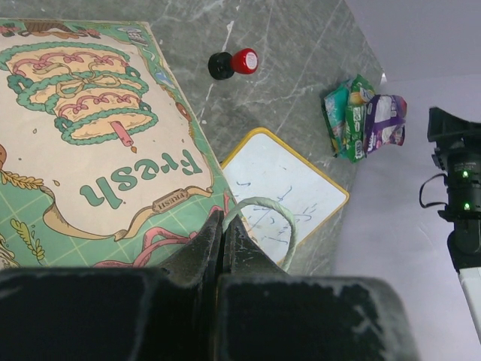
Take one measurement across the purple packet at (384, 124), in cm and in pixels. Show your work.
Real span ≈ 11.3 cm
Opposite edges: (383, 145), (386, 95)
Apparent span = √((386 − 383)² + (145 − 95)²) = 50 px
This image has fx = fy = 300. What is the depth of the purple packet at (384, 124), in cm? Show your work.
Depth = focal length × real span / apparent span = 300 × 11.3 / 50 = 67.8 cm
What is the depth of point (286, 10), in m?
0.567
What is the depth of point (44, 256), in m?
0.182
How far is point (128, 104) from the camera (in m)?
0.227
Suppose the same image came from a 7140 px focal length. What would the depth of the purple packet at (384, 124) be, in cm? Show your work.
Depth = focal length × real span / apparent span = 7140 × 11.3 / 50 = 1613.6 cm
